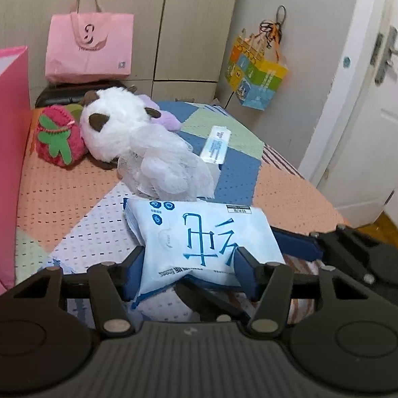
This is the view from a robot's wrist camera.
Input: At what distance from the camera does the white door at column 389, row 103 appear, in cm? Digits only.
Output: 71.8
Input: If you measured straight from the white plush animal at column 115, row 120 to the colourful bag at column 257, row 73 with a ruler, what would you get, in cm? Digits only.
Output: 71.6
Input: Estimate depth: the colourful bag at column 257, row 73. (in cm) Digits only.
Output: 77.5
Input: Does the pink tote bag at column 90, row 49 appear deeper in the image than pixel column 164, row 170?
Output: Yes.
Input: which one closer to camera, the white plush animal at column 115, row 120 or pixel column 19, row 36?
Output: white plush animal at column 115, row 120
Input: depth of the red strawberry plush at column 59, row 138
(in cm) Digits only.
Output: 21.7
